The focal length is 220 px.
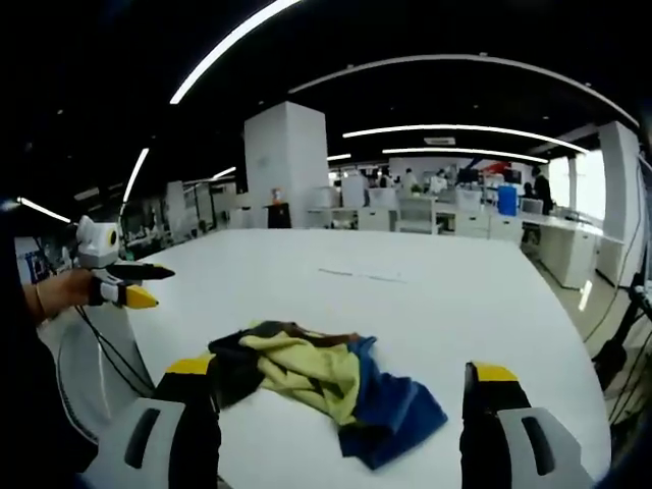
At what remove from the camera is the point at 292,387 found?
0.25 meters

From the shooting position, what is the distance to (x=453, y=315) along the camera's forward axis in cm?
39.2

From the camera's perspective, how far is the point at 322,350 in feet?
1.04

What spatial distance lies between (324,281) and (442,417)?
1.573 ft

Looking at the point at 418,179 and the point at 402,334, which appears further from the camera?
the point at 418,179

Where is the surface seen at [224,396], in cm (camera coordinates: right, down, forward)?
(-16.6, 19.9, 24.1)

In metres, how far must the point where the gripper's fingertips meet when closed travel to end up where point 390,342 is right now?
0.25

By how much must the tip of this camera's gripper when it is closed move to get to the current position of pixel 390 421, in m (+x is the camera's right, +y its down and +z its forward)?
(0.040, 0.098, 0.035)

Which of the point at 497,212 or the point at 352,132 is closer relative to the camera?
the point at 497,212

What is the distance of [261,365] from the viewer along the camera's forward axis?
0.29 m

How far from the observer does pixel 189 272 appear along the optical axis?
2.607ft

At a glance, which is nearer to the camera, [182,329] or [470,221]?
[182,329]

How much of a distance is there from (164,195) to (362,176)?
5.14 metres

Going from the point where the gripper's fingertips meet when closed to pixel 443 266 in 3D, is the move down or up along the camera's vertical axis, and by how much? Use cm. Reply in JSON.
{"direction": "up", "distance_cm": 4.1}

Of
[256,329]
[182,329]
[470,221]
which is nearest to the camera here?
[256,329]

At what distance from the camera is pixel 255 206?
3345 mm

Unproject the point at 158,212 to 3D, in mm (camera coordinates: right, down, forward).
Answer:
(-4622, -1286, 4053)

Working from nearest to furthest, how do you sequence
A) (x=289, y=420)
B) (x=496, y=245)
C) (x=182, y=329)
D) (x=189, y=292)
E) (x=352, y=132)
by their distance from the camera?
(x=289, y=420), (x=182, y=329), (x=189, y=292), (x=496, y=245), (x=352, y=132)

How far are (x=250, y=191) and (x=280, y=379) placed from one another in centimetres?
361.1

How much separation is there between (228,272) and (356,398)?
0.71m

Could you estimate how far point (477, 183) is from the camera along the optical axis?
4.67 metres

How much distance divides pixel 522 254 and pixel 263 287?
1.00m

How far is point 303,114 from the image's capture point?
9.354ft

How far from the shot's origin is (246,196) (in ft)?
11.11

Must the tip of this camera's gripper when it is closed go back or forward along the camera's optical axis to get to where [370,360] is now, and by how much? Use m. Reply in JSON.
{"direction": "forward", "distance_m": 0.114}

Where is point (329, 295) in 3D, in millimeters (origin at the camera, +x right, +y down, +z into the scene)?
(-19, 84, 531)

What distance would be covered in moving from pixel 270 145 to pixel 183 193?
143.39 inches
